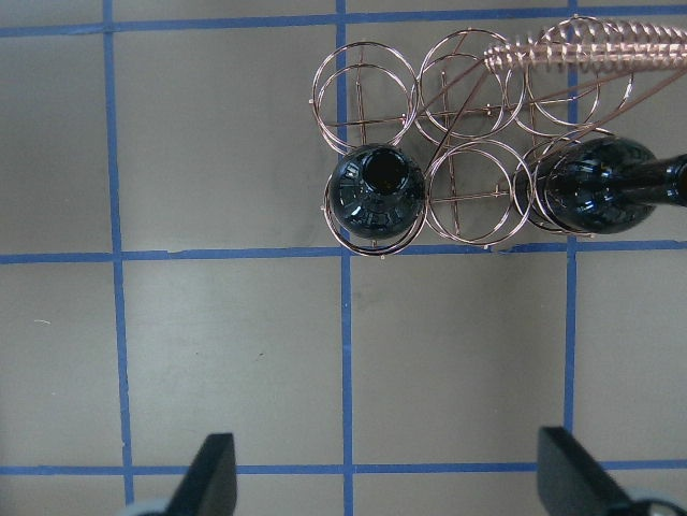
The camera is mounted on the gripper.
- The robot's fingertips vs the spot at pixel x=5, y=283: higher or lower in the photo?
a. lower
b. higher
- a
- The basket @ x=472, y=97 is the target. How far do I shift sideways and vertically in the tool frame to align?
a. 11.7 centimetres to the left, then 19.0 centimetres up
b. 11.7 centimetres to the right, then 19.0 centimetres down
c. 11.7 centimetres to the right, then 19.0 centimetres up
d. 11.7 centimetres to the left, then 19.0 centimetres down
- c
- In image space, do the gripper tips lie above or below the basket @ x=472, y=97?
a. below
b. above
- a
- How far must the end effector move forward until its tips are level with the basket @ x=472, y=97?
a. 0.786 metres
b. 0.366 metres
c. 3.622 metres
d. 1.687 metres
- b
